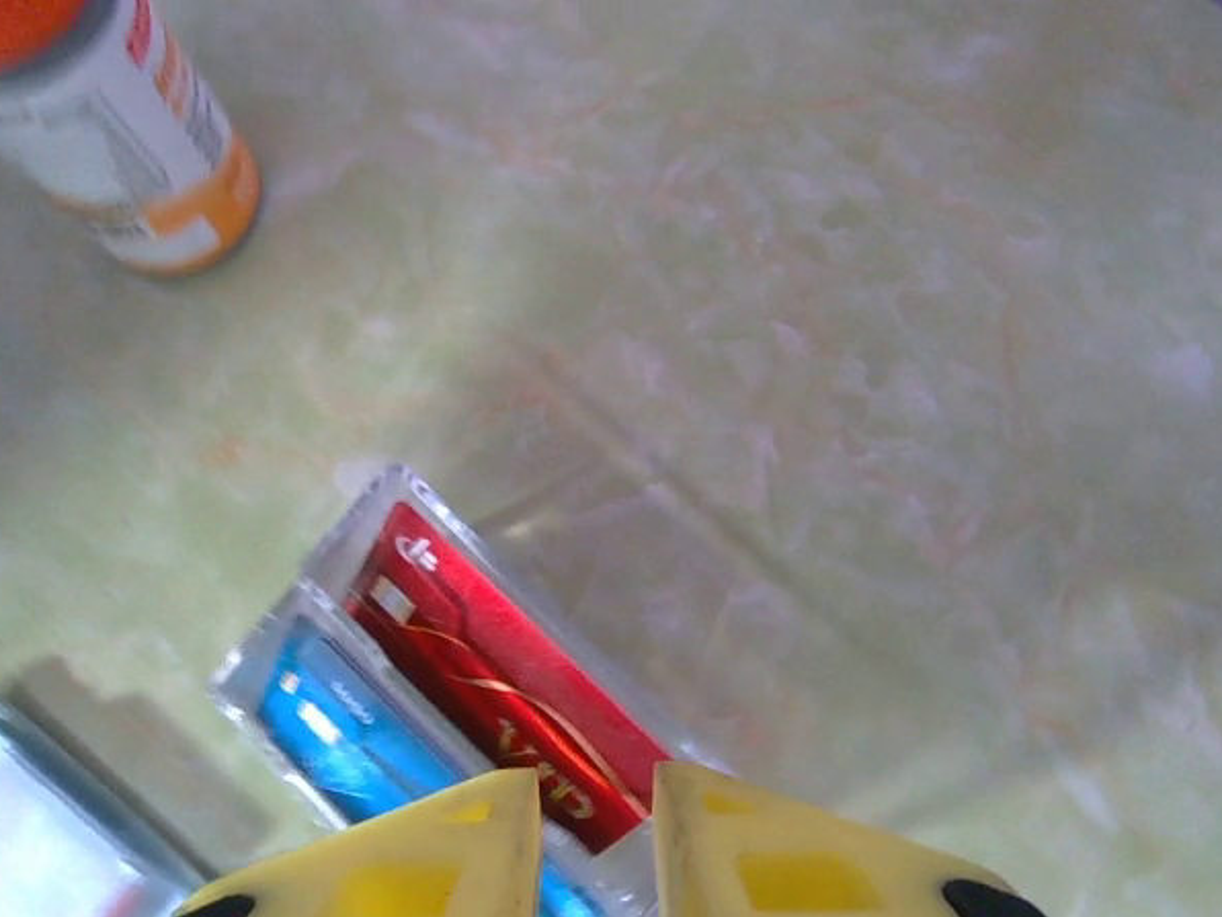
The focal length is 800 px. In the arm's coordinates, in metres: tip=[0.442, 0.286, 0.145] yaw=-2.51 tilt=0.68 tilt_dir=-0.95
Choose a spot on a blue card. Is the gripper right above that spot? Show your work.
Blue card: pixel (341, 737)
Where the gripper would land: (593, 753)
Offset right in the picture: about -0.059 m
Offset up in the picture: about 0.004 m
Picture right, in the arm's axes = (cos(yaw), sin(yaw)) = (cos(-2.51), sin(-2.51)) = (-0.807, -0.590)
Picture up, in the arm's axes = (-sin(yaw), cos(yaw)) = (0.590, -0.807)
Move = offset right * picture right + offset up * picture up = -0.059 * (-0.807, -0.590) + 0.004 * (0.590, -0.807) = (0.050, 0.032) m
Target = tip + move = (0.442, 0.286) + (0.050, 0.032) = (0.492, 0.318) m
Length of the move = sqrt(0.050^2 + 0.032^2) = 0.059 m
Lined up (within 0.02 m)? 0.059 >= 0.02, so no
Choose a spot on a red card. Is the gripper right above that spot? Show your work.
Red card: pixel (495, 688)
Where the gripper would land: (593, 753)
Offset right in the picture: about -0.021 m
Offset up in the picture: about 0.014 m
Picture right, in the arm's axes = (cos(yaw), sin(yaw)) = (cos(-2.51), sin(-2.51)) = (-0.807, -0.590)
Picture up, in the arm's axes = (-sin(yaw), cos(yaw)) = (0.590, -0.807)
Move = offset right * picture right + offset up * picture up = -0.021 * (-0.807, -0.590) + 0.014 * (0.590, -0.807) = (0.025, 0.001) m
Target = tip + move = (0.442, 0.286) + (0.025, 0.001) = (0.467, 0.287) m
Length of the move = sqrt(0.025^2 + 0.001^2) = 0.025 m
Lined up (within 0.02 m)? 0.025 >= 0.02, so no
